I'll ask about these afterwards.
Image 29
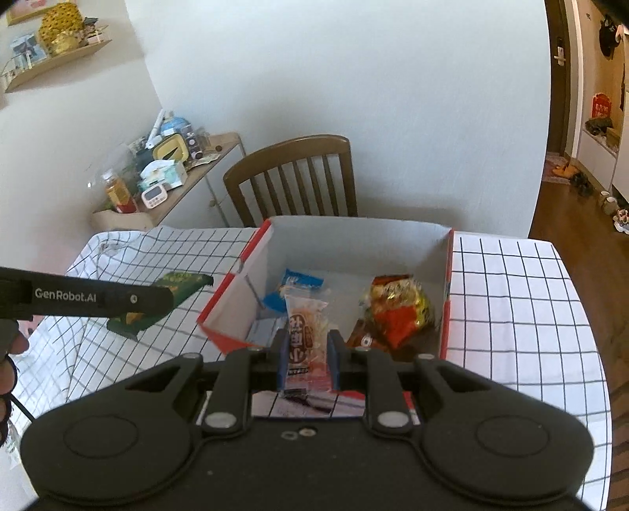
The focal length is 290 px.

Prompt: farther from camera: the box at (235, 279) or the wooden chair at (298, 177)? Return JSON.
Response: {"value": "wooden chair"}

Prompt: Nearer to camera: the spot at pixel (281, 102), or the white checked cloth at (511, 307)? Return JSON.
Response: {"value": "white checked cloth at (511, 307)"}

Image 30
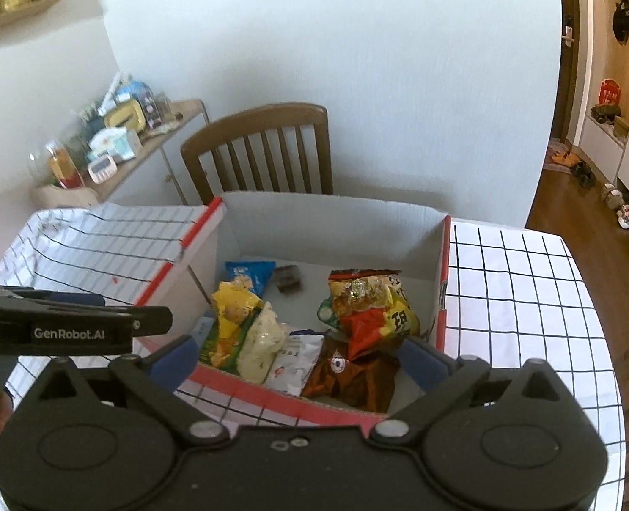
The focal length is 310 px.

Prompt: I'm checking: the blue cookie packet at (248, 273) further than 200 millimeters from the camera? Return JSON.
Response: {"value": true}

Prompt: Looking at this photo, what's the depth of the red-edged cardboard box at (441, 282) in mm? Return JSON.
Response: {"value_mm": 256}

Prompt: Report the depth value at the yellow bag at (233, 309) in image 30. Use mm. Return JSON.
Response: {"value_mm": 309}

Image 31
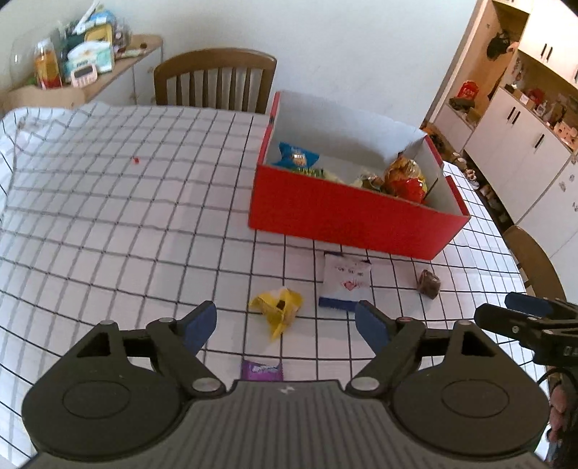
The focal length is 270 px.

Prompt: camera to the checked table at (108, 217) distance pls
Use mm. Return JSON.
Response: {"value_mm": 316}

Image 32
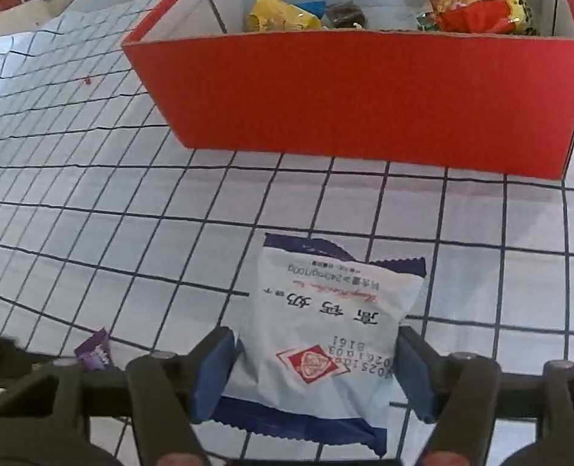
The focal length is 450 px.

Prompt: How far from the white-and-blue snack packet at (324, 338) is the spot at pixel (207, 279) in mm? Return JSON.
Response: {"value_mm": 155}

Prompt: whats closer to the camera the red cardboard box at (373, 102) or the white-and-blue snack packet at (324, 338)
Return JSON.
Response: {"value": "white-and-blue snack packet"}

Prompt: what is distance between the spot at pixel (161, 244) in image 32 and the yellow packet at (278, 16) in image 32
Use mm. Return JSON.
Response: {"value_mm": 184}

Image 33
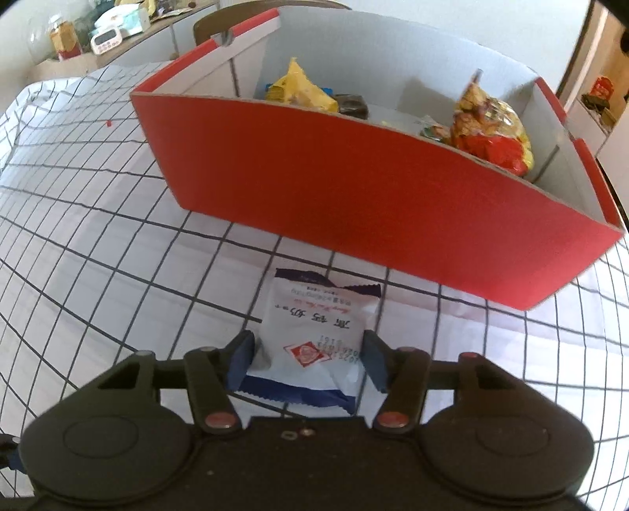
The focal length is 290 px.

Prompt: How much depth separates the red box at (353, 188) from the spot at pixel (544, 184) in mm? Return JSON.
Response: {"value_mm": 36}

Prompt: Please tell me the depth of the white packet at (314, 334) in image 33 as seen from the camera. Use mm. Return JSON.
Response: {"value_mm": 137}

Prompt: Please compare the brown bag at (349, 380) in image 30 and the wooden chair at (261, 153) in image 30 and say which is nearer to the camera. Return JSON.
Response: {"value": "brown bag"}

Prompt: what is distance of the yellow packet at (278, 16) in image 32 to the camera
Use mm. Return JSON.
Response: {"value_mm": 301}

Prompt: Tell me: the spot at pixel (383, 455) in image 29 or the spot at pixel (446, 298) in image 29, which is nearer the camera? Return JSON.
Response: {"value": "spot at pixel (383, 455) in image 29"}

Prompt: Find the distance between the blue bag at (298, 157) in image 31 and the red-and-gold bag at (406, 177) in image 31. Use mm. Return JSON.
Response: {"value_mm": 167}

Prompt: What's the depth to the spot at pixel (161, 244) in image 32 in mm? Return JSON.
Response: {"value_mm": 306}

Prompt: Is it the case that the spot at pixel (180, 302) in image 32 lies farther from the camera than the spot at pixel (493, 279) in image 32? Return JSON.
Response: {"value": true}

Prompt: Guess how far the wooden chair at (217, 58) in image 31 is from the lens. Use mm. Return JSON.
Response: {"value_mm": 767}

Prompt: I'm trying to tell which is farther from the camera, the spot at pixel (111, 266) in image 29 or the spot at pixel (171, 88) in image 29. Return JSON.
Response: {"value": "spot at pixel (171, 88) in image 29"}

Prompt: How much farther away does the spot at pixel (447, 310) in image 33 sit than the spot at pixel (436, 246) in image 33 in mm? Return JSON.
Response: {"value_mm": 27}

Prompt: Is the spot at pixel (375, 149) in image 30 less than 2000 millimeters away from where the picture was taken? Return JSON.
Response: {"value": true}

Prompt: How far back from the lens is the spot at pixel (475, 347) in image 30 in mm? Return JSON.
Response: {"value_mm": 308}

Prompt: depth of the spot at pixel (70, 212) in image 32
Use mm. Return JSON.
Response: {"value_mm": 358}

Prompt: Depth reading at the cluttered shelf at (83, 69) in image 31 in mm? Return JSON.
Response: {"value_mm": 465}

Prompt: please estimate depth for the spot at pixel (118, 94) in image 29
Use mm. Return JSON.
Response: {"value_mm": 843}

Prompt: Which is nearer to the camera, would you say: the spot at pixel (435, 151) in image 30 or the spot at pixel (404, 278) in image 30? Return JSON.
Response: {"value": "spot at pixel (404, 278) in image 30"}

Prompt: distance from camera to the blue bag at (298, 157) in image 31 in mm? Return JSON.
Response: {"value_mm": 394}

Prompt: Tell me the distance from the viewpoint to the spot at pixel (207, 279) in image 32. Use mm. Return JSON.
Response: {"value_mm": 279}

